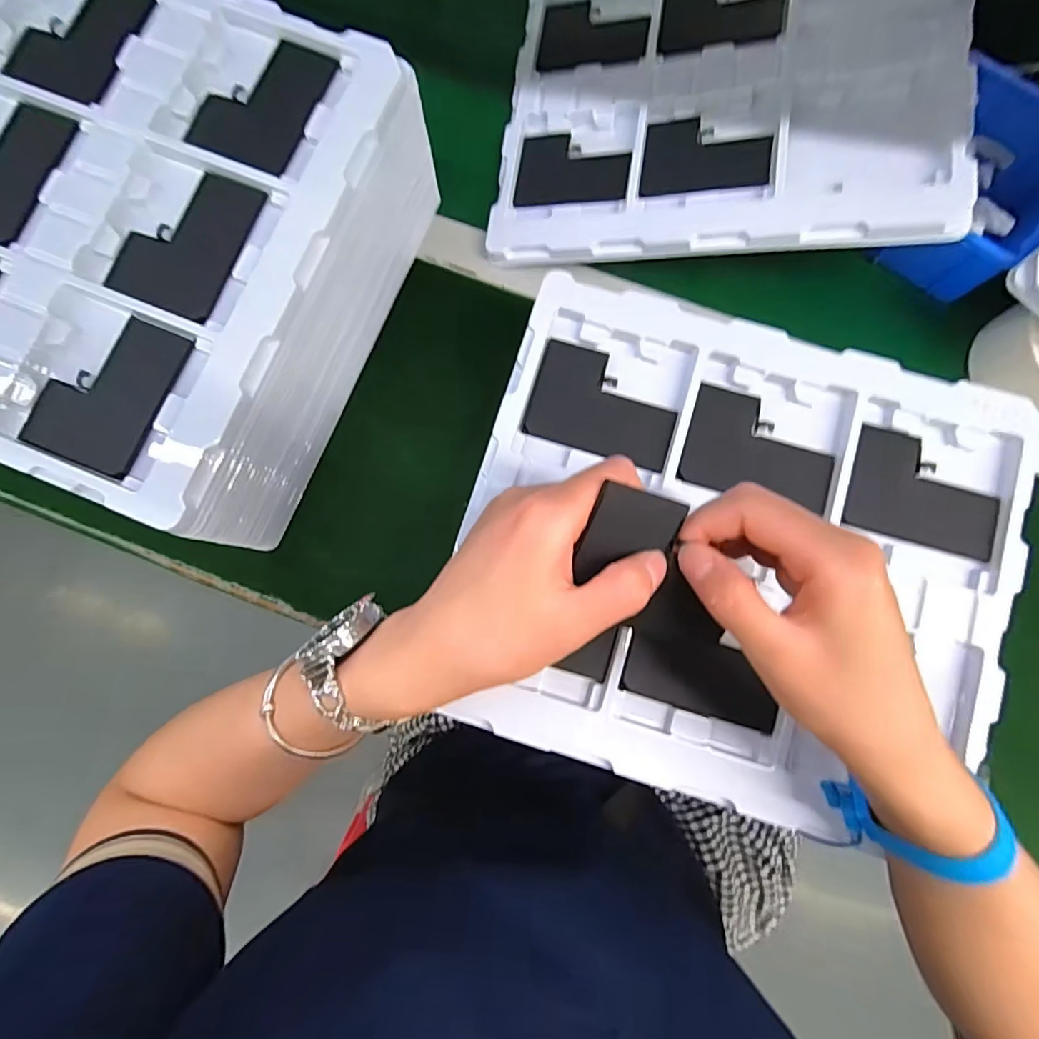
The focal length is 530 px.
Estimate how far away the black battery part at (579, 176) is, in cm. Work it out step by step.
Edge pixels: (517, 173), (629, 165)
Real size ≈ 8.9 cm
Size in pixels = √((629 - 517)² + (173 - 165)²) = 112 px
Depth = focal length · real size / size in pixels = 530 · 8.9 / 112 = 42.1 cm
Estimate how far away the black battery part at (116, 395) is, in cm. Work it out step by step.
Edge pixels: (144, 320), (70, 463)
Real size ≈ 9.2 cm
Size in pixels = √((144 - 70)² + (463 - 320)²) = 161 px
Depth = focal length · real size / size in pixels = 530 · 9.2 / 161 = 30.3 cm
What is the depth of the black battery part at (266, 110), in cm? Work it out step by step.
Edge pixels: (292, 42), (230, 160)
Real size ≈ 8.4 cm
Size in pixels = √((292 - 230)² + (160 - 42)²) = 133 px
Depth = focal length · real size / size in pixels = 530 · 8.4 / 133 = 33.5 cm
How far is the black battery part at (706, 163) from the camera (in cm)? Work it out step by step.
Edge pixels: (642, 159), (772, 147)
Real size ≈ 9.7 cm
Size in pixels = √((772 - 642)² + (159 - 147)²) = 131 px
Depth = focal length · real size / size in pixels = 530 · 9.7 / 131 = 39.2 cm
